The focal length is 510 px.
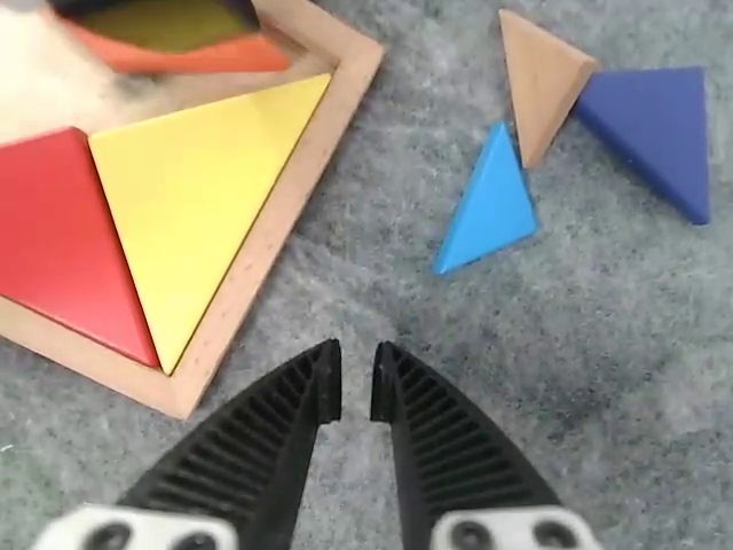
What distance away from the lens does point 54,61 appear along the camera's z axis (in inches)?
5.73

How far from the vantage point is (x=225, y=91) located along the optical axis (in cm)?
15.0

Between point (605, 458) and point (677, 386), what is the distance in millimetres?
34

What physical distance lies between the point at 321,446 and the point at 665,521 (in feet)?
0.388

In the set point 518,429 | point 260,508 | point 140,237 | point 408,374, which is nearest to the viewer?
point 260,508

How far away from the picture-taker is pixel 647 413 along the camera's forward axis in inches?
6.70

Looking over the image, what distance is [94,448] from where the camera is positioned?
15.2 cm

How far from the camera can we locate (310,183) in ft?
0.488

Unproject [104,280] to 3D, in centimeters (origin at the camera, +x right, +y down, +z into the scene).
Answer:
(-7.4, 0.1, 14.1)

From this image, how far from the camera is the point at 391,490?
0.162 m

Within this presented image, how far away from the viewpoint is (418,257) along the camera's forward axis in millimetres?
161

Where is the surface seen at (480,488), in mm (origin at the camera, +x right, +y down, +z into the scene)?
(17, 35, 85)

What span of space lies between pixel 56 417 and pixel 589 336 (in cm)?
16.4

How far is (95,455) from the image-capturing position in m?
0.152

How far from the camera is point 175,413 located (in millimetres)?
146

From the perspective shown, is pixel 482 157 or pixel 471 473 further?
pixel 482 157

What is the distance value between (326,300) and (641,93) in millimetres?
115

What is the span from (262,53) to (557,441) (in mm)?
149

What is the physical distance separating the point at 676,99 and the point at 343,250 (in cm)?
11.3

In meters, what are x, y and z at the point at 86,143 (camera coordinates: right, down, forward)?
(-0.081, -0.036, 0.143)

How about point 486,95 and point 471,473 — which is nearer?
point 471,473

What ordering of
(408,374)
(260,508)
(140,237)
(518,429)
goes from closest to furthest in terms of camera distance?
1. (260,508)
2. (408,374)
3. (140,237)
4. (518,429)
